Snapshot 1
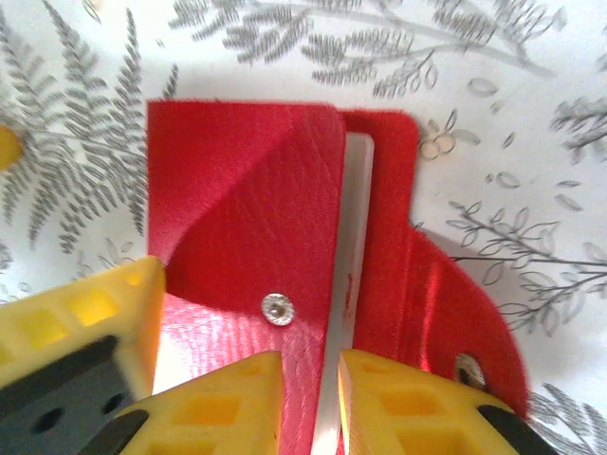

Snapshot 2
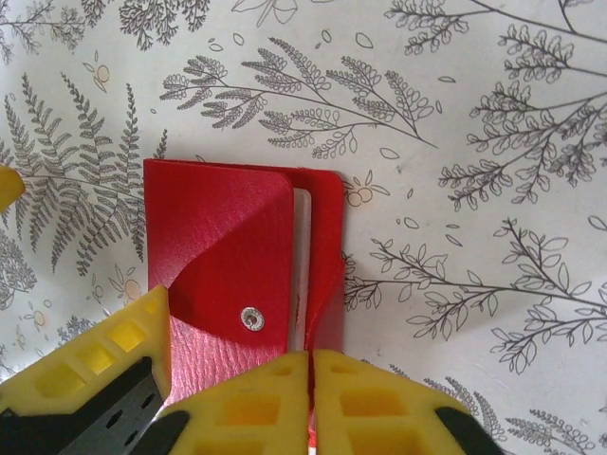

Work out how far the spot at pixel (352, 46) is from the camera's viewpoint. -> 12.0 cm
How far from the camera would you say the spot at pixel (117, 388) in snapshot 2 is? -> 10.7 cm
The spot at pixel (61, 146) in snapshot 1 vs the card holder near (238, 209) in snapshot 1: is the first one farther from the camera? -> Yep
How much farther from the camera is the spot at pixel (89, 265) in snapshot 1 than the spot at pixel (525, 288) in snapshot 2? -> 4.3 cm
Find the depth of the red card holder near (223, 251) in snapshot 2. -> 13.5 cm
